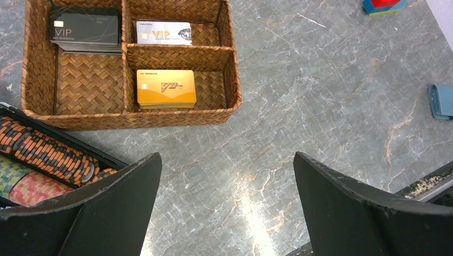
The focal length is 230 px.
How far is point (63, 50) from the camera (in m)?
0.34
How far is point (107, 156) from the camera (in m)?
0.31
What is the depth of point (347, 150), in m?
0.44
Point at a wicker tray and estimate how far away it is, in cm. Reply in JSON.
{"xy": [128, 55], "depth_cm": 31.8}
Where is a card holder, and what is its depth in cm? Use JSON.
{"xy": [441, 102], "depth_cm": 51.0}
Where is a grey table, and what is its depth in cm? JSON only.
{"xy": [320, 80], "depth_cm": 46.1}
